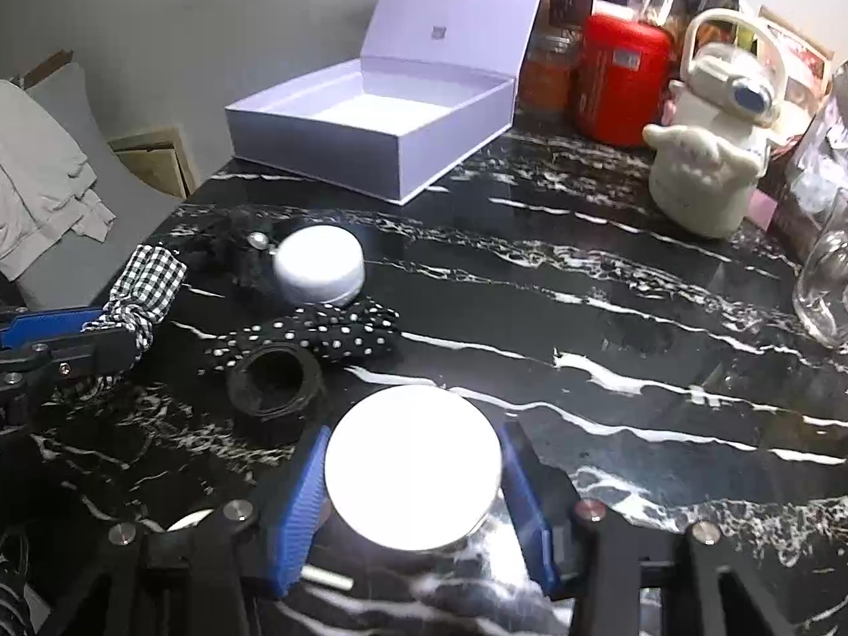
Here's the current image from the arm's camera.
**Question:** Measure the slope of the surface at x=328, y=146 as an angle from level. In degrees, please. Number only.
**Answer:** 89

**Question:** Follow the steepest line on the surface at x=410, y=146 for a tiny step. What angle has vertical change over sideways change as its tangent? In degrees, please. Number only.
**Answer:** 89

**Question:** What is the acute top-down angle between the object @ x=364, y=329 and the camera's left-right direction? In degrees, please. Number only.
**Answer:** 13

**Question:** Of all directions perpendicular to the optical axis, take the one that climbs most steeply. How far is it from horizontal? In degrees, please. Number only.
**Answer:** 42

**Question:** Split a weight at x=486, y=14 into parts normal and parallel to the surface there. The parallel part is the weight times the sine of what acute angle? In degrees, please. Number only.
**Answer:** 60

